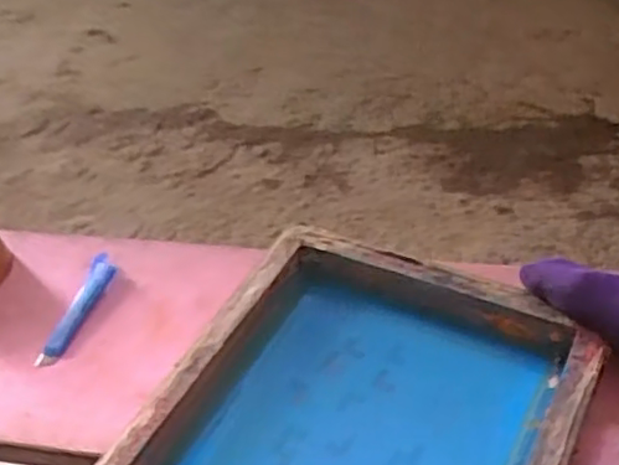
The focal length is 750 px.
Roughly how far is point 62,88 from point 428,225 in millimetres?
595

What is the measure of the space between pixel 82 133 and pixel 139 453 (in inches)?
21.65

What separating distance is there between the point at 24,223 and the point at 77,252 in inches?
3.69

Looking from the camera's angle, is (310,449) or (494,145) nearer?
(310,449)

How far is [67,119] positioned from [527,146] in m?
0.628

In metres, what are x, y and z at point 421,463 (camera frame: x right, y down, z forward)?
(0.097, 0.200, 0.629)

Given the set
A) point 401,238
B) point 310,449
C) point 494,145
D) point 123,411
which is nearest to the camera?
point 310,449

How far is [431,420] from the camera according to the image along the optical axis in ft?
2.157

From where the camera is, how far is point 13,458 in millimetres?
697

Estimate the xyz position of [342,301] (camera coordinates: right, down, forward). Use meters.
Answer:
(0.034, 0.070, 0.738)

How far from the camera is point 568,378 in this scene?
0.621m

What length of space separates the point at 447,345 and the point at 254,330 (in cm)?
18.6

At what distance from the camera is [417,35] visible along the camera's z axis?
1129 millimetres

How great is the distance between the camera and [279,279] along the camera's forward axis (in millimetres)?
757

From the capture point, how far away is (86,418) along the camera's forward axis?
0.714 meters

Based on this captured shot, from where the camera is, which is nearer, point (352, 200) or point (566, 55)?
point (352, 200)

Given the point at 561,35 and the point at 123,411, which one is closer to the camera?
the point at 123,411

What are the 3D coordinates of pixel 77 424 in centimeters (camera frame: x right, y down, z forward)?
(-21.4, 18.1, 71.2)

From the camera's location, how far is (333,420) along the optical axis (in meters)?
0.665

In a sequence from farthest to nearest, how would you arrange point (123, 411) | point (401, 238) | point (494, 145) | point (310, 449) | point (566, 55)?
1. point (566, 55)
2. point (494, 145)
3. point (401, 238)
4. point (123, 411)
5. point (310, 449)

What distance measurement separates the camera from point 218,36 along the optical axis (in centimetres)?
117.5

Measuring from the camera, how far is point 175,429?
0.655m

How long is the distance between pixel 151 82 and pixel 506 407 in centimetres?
68.3
